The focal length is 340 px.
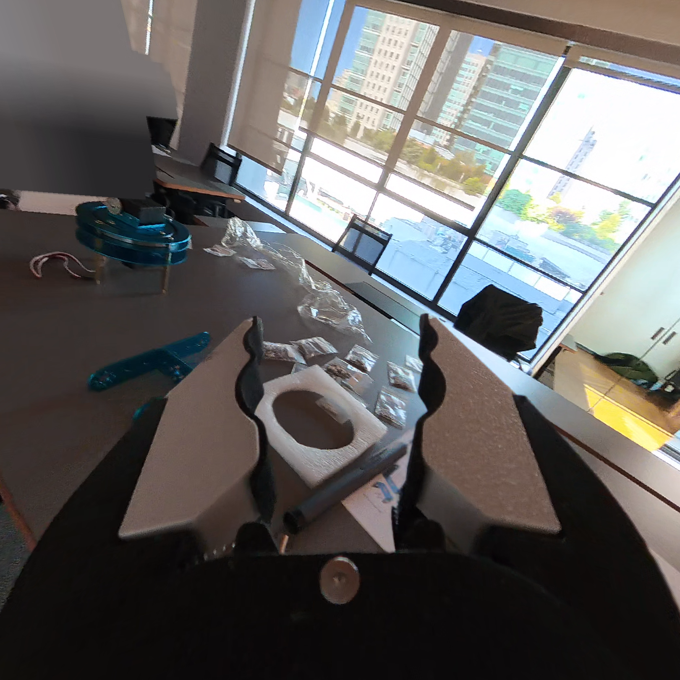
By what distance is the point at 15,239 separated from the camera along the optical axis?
43.0 centimetres

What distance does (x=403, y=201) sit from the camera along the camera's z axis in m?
3.834

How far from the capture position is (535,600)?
4.7 centimetres

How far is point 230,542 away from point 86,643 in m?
0.025

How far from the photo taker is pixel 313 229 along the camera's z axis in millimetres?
4588

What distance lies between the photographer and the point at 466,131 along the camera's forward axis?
333.5 cm

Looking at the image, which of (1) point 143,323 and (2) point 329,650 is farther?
(1) point 143,323

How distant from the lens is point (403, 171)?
376.9 cm

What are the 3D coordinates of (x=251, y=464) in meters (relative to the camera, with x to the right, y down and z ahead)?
(-0.019, 0.027, 0.072)

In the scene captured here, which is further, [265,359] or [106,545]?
[265,359]

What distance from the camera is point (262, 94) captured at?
4495 mm

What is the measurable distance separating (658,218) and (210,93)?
5.245m

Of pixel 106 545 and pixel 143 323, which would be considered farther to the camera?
pixel 143 323

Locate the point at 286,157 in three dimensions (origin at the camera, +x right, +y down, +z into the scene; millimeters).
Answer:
(-697, -2430, 4561)

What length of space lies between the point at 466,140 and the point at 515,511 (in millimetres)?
4046

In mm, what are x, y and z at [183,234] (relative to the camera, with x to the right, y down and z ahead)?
(-206, -139, 452)

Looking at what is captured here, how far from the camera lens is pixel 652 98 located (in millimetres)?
2550

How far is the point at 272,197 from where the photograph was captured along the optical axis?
16.024 feet

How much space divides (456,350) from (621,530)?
0.195 ft

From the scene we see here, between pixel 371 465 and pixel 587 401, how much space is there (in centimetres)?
304.3

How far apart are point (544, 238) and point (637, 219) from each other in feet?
2.182
